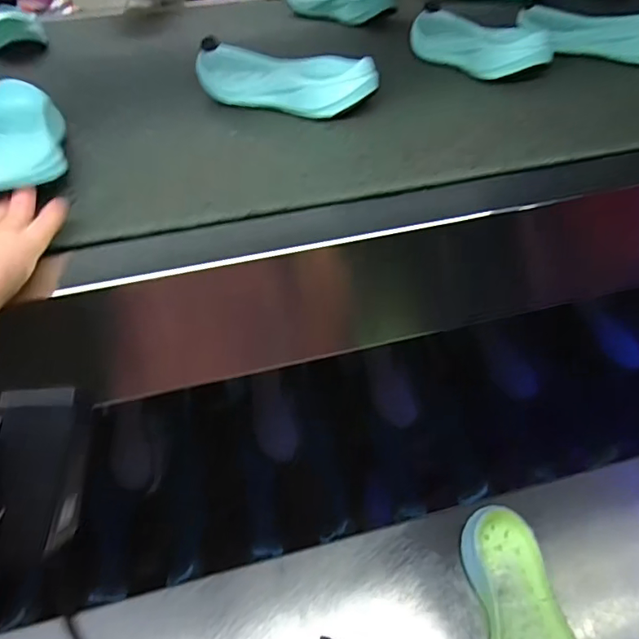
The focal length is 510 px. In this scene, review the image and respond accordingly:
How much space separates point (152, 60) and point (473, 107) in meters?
0.399

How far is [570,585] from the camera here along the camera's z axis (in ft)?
1.816

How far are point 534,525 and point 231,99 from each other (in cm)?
58.3

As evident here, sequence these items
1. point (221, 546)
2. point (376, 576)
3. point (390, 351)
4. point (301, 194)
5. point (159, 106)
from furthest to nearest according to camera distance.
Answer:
point (390, 351)
point (221, 546)
point (376, 576)
point (159, 106)
point (301, 194)

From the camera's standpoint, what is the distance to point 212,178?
14.85 inches

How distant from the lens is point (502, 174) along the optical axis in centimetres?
36.3

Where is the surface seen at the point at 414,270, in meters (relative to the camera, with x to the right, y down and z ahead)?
(0.121, -0.063, 0.648)

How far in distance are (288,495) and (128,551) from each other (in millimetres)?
217

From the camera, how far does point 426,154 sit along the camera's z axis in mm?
394

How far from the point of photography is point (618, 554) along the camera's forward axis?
0.568 meters

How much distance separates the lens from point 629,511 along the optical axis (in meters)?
0.601

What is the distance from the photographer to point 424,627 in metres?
0.510

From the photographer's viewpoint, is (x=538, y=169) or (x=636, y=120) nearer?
(x=538, y=169)

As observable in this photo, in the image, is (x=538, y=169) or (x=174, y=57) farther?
(x=174, y=57)

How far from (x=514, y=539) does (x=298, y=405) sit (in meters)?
0.333

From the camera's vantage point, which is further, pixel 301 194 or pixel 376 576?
pixel 376 576

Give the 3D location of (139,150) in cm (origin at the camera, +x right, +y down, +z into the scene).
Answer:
(-14.7, -13.8, 41.6)

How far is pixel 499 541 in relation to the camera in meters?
0.554

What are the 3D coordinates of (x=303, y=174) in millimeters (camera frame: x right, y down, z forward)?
(-12, -108, 377)

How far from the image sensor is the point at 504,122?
1.414ft

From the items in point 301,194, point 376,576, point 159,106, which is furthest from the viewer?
point 376,576

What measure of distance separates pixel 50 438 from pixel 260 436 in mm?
509

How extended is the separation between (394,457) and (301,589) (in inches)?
9.48
